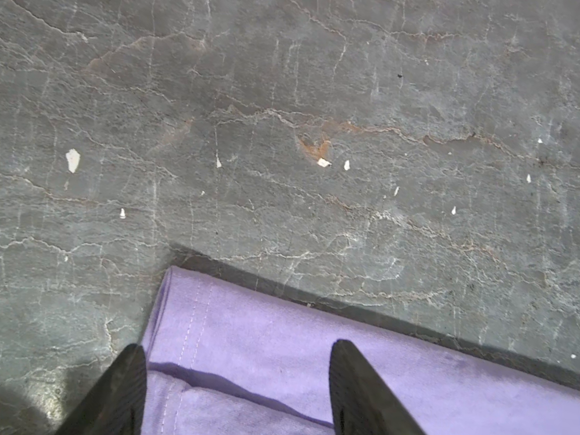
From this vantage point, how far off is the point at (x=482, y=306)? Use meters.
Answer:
0.231 meters
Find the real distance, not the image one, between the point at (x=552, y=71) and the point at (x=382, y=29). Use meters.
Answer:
0.123 meters
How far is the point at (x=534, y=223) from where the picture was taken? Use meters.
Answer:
0.241 meters
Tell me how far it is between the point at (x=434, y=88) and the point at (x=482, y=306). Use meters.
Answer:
0.126 meters
